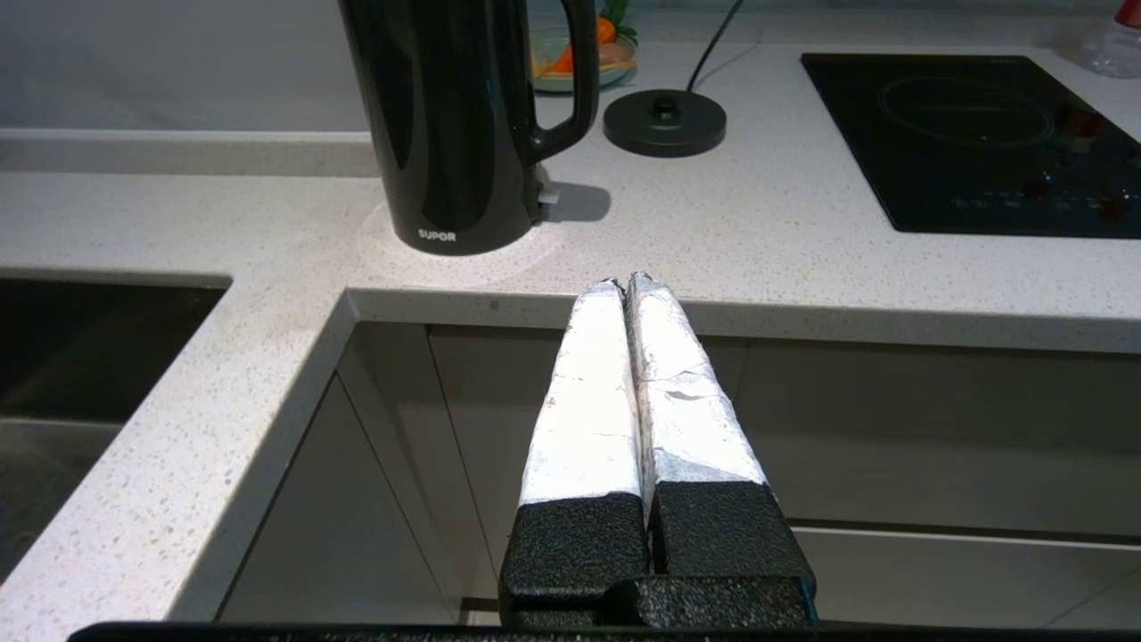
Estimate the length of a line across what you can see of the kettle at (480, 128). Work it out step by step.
Real size ≈ 17.1 cm
Endpoints: (370, 128), (589, 128)
Apparent size = 589 − 370 = 219 px
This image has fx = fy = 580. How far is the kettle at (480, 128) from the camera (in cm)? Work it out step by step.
Depth = focal length × real size / apparent size = 580 × 17.1 / 219 = 45.3 cm
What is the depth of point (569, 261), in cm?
50.7
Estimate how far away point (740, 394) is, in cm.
57.6
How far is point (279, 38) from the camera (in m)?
0.523
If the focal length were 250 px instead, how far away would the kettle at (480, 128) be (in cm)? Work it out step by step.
Depth = focal length × real size / apparent size = 250 × 17.1 / 219 = 19.5 cm
